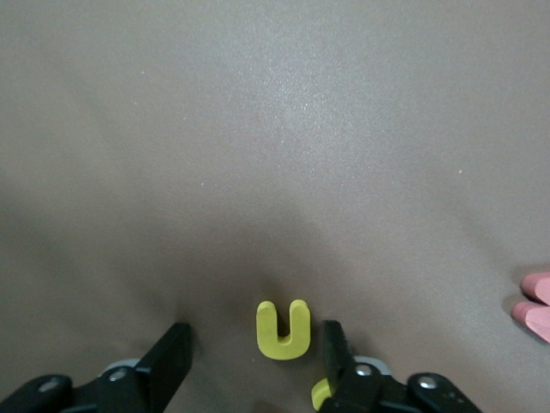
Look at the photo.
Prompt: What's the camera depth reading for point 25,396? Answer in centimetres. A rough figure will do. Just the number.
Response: 10

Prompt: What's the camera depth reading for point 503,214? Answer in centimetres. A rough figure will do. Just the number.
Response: 15

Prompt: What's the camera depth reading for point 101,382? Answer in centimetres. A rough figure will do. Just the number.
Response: 11

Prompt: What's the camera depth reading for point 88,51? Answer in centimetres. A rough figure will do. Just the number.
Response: 14

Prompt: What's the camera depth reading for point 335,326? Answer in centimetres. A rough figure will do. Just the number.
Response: 15

